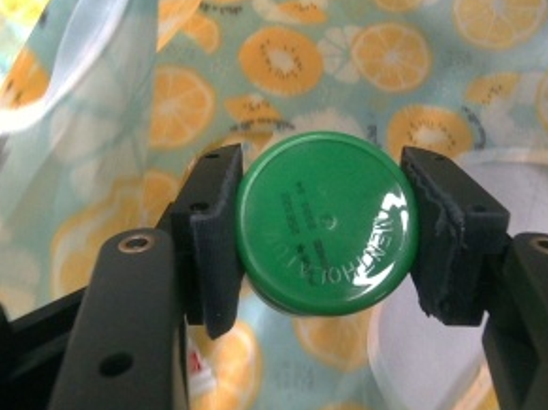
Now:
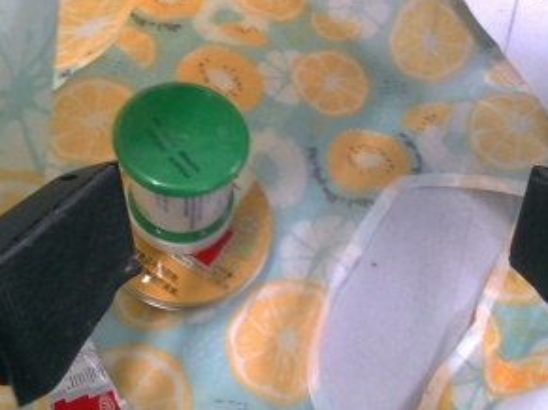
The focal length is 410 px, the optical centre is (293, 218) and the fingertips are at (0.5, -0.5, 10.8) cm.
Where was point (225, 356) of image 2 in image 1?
[292, 326]
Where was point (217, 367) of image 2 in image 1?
[285, 335]
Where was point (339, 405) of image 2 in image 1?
[398, 373]
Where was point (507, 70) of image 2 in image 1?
out of view
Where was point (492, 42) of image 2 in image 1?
out of view
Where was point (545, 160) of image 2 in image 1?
out of view
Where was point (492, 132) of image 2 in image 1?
out of view
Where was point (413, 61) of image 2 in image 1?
[479, 28]
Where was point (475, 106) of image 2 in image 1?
[547, 75]
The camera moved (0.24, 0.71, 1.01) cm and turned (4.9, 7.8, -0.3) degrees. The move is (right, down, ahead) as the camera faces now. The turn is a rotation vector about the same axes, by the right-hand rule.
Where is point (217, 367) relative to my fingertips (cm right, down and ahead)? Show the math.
Same point in image 1: (285, 335)
Lens distortion: small
Corrected for the turn = (285, 335) rotated by (-4.9, -7.8, 0.3) degrees = (227, 376)
Disparity in x = 227 − 217 = 10 px
Pixels from centre = 227 − 293 = -66 px
Depth = (focal length × move right − pixels from centre × move ahead) / disparity = (410 × 0.24 − (-66) × 1.01) / 10 = (98.4 − (-66.66)) / 10 = 165.06 / 10 = 16.5 cm
Right of the camera = (x − centre x) × depth / focal length = (217 − 293) × 16.5 / 410 = -3.1 cm
Down from the camera = (y − centre y) × depth / focal length = (367 − 218) × 16.5 / 410 = 6.0 cm
From the fingertips = (right, down, depth) − fingertips = (-3.1, 6.0, 16.5) − (0.5, -0.5, 10.8) = (-3.6, 6.5, 5.7) cm
Would the fingertips close on that exact spot? no
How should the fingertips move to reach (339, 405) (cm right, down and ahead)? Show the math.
Same point in image 1: (398, 373)
Lens distortion: small
Corrected for the turn = (398, 373) rotated by (-4.9, -7.8, 0.3) degrees = (342, 410)
Disparity in y = 410 − 405 = 5 px, too small to triangulate
Estimated depth ≈ 17.4 cm
Right of the camera = (x − centre x) × depth / focal length = (339 − 293) × 17.4 / 410 = 2.0 cm
Down from the camera = (y − centre y) × depth / focal length = (405 − 218) × 17.4 / 410 = 7.9 cm
From the fingertips = (right, down, depth) − fingertips = (2.0, 7.9, 17.4) − (0.5, -0.5, 10.8) = (1.5, 8.4, 6.6) cm
Would the fingertips close on that exact spot? no
